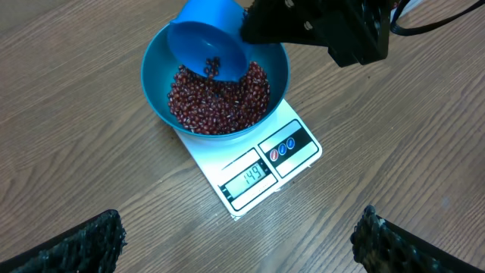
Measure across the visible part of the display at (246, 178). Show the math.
Physical size ≈ 5.2 cm
Endpoints: (229, 192), (261, 168)
Apparent size = √((261 − 229)² + (192 − 168)²) = 40 px
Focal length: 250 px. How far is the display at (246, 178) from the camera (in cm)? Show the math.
Distance from the camera = focal length × physical size / apparent size = 250 × 5.2 / 40 = 32.5 cm
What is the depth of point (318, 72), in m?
0.40
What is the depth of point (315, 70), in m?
0.40
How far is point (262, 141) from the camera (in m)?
0.33
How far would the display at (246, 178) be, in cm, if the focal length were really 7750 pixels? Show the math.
Distance from the camera = focal length × physical size / apparent size = 7750 × 5.2 / 40 = 1007.5 cm
